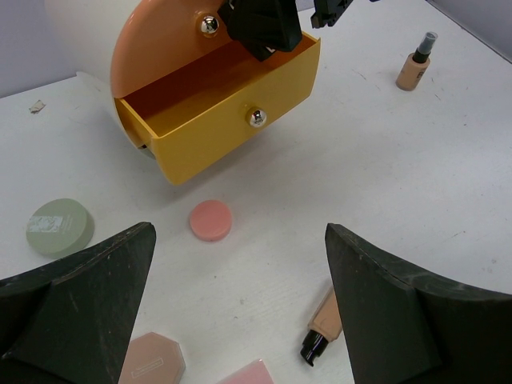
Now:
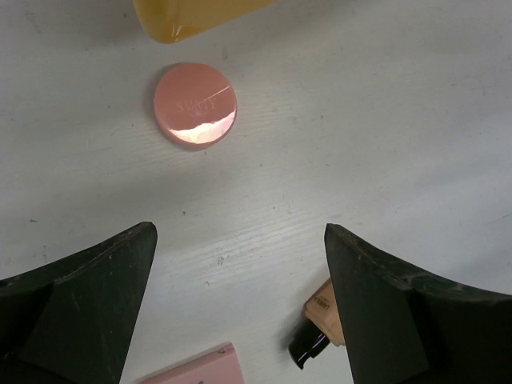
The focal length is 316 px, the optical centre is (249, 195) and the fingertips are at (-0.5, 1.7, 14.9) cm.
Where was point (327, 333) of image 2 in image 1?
[324, 334]
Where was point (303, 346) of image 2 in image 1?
[309, 348]
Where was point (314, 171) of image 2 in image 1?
[288, 238]
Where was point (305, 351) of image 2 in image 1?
[311, 351]
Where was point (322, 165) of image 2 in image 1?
[292, 233]
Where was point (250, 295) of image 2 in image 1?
[267, 322]
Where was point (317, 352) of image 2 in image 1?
[321, 351]
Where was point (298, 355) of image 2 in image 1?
[306, 355]
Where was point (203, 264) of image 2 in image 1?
[231, 305]
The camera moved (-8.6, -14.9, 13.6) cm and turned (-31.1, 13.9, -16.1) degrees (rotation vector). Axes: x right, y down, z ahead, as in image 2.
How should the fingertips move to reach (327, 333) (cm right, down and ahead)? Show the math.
Same point in image 1: (324, 334)
Lens distortion: small
With the camera's turn undone = (324, 334) rotated by (31.1, -13.9, 16.1) degrees = (228, 158)
Parallax in y = 158 - 333 = -175 px
Pixels from centre = 158 - 195 = -37 px
Depth = (focal length * move down - pixels from centre * move ahead) / parallax = (316 * (-14.9) - (-37) * 13.6) / (-175) = (-4708.4 - (-503.2)) / (-175) = -4205.2 / (-175) = 24.0 cm
Right of the camera = (x - centre x) * depth / focal length = (327 - 249) * 24.0 / 316 = 5.9 cm
Down from the camera = (y - centre y) * depth / focal length = (333 - 195) * 24.0 / 316 = 10.5 cm
Offset = (right, down, depth) - fingertips = (5.9, 10.5, 24.0) - (-0.5, 1.7, 14.9) = (6.4, 8.8, 9.1) cm
Between the fingers? no
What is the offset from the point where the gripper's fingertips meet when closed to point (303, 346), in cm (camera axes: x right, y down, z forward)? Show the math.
Same point in image 1: (309, 348)
Lens distortion: small
With the camera's turn undone = (309, 348) rotated by (31.1, -13.9, 16.1) degrees = (212, 166)
Parallax in y = 166 - 346 = -180 px
Pixels from centre = 166 - 195 = -29 px
Depth = (focal length * move down - pixels from centre * move ahead) / parallax = (316 * (-14.9) - (-29) * 13.6) / (-180) = (-4708.4 - (-394.4)) / (-180) = -4314 / (-180) = 24.0 cm
Right of the camera = (x - centre x) * depth / focal length = (303 - 249) * 24.0 / 316 = 4.1 cm
Down from the camera = (y - centre y) * depth / focal length = (346 - 195) * 24.0 / 316 = 11.5 cm
Offset = (right, down, depth) - fingertips = (4.1, 11.5, 24.0) - (-0.5, 1.7, 14.9) = (4.6, 9.8, 9.1) cm
Between the fingers? no
